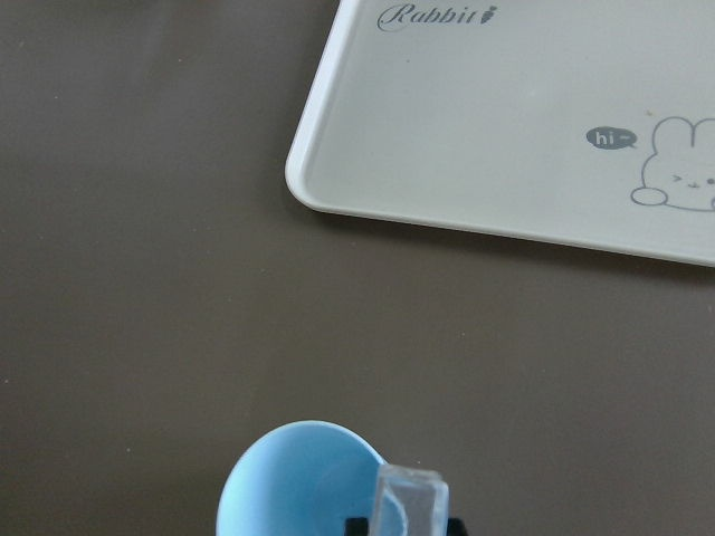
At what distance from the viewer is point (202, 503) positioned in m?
0.298

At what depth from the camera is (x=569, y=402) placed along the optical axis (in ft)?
0.895

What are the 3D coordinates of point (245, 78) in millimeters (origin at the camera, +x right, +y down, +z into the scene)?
(-90, -150, 411)

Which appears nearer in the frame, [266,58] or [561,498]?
[561,498]

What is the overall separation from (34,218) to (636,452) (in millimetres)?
446

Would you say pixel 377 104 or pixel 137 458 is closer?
pixel 137 458

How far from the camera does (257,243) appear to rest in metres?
0.353

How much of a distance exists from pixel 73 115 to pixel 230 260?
0.723ft

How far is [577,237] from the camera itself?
0.978ft

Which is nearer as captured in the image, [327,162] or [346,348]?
[346,348]

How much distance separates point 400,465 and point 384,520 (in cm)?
13.5

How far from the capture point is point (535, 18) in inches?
14.34

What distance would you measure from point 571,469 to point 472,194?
0.166m

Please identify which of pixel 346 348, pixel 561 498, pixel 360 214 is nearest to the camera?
pixel 561 498

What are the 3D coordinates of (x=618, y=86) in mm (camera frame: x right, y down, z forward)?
(166, -115, 330)

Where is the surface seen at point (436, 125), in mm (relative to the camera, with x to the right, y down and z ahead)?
(53, -96, 352)

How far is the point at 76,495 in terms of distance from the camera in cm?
31.8

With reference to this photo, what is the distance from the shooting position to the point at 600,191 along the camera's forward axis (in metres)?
0.308

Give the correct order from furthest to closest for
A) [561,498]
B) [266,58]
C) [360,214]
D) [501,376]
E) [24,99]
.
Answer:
1. [24,99]
2. [266,58]
3. [360,214]
4. [501,376]
5. [561,498]

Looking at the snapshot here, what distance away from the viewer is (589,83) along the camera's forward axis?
336 millimetres

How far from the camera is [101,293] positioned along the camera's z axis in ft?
1.211

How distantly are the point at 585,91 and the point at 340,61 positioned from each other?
0.175 m

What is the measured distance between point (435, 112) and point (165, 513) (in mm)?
305
